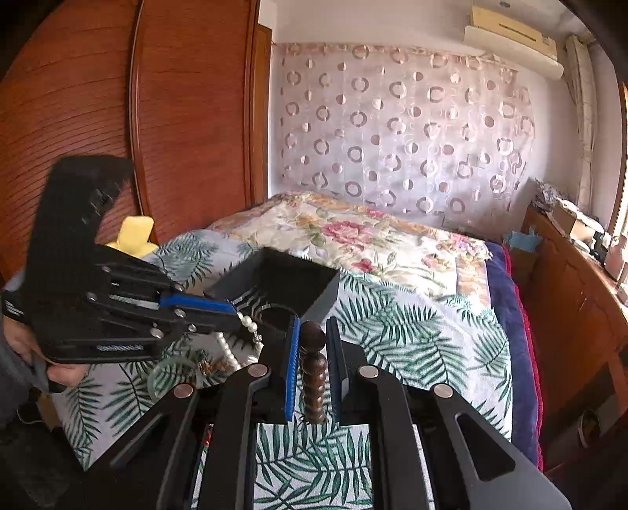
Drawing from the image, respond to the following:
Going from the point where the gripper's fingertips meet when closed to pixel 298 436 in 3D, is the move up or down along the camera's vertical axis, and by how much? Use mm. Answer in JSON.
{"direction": "down", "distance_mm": 126}

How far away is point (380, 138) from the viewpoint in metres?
1.757

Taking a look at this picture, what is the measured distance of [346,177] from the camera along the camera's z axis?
2.064m

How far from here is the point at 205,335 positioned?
0.284 meters

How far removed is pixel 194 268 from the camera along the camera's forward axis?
408 millimetres

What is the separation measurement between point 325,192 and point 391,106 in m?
1.027

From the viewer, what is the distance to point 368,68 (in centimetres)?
146.5

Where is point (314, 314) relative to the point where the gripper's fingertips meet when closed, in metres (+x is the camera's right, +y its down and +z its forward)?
(0.002, 0.021, 0.146)

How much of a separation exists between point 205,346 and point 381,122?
202.4cm

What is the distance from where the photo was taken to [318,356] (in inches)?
4.53

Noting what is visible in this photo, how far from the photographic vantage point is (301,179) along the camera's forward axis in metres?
2.258

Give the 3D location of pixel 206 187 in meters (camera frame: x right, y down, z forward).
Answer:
(-0.545, -0.394, 1.112)

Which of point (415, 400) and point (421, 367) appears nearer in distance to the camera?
point (415, 400)

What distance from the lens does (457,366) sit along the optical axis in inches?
9.66

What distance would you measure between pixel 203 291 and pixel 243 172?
1.242 m

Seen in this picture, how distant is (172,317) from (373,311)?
0.266 metres

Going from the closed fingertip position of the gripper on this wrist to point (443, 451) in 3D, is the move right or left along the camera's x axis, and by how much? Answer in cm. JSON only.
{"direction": "right", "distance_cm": 3.5}

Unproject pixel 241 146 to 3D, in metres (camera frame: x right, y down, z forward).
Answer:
(-0.410, -0.682, 1.237)

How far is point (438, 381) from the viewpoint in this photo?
23.1 cm

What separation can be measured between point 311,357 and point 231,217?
3.784 feet

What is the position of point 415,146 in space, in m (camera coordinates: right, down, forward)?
(0.830, -0.962, 1.668)

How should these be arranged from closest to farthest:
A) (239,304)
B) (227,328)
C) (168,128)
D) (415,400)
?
(415,400) → (227,328) → (239,304) → (168,128)

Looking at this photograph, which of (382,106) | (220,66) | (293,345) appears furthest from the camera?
(382,106)

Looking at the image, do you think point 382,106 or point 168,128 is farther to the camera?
point 382,106

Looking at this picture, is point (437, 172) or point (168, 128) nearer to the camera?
point (168, 128)

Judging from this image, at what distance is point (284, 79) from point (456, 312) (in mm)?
2385

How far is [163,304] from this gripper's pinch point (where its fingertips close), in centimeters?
10.7
